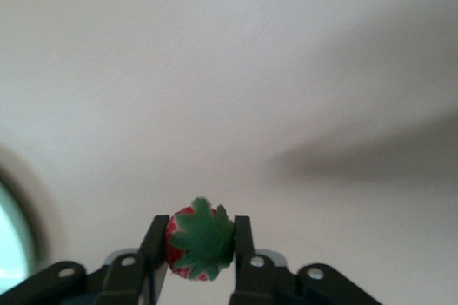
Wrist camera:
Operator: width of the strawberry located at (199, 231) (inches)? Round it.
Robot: Somewhere near 1 inch.
